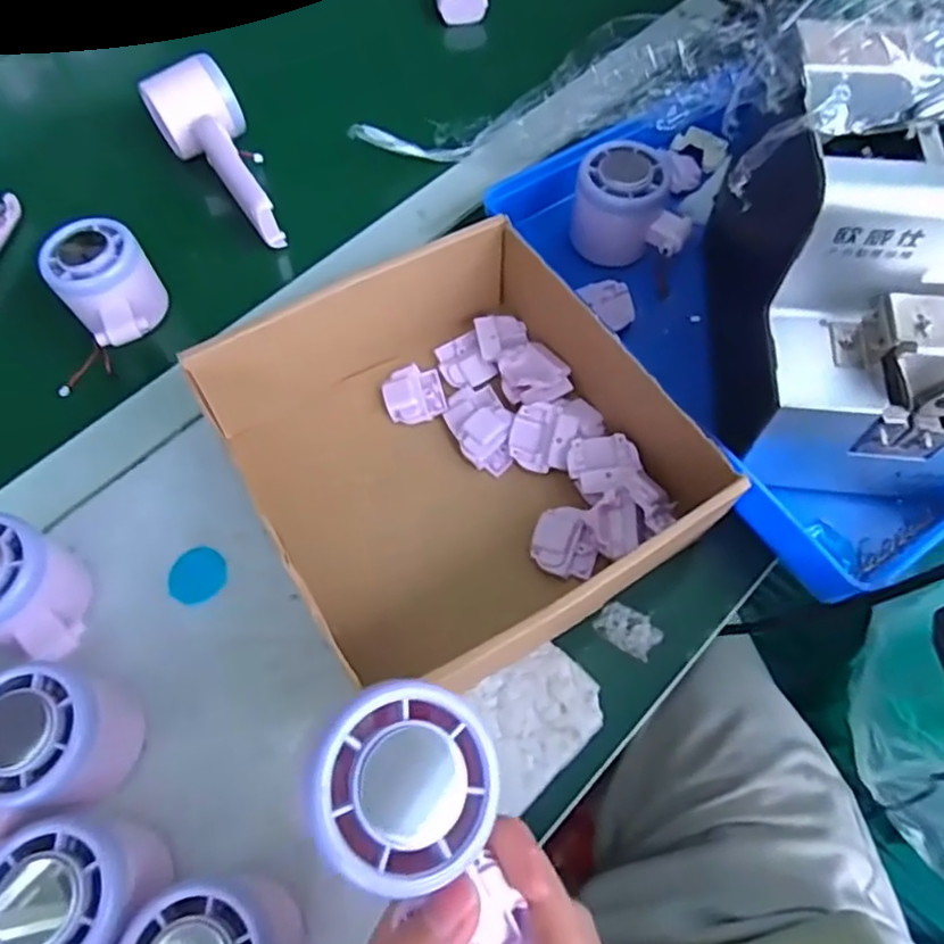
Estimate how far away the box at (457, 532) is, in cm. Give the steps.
Endpoints: (298, 592), (657, 381)
Actual size ≈ 21.9 cm
Size in pixels = sqrt((657 - 298)^2 + (592 - 381)^2) = 416 px
Focal length ≈ 670 px
Depth = focal length * actual size / size in pixels = 670 * 21.9 / 416 = 35.3 cm
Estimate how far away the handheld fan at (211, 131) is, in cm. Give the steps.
Endpoints: (177, 62), (277, 249)
Actual size ≈ 14.7 cm
Size in pixels = sqrt((277 - 177)^2 + (249 - 62)^2) = 212 px
Depth = focal length * actual size / size in pixels = 670 * 14.7 / 212 = 46.5 cm
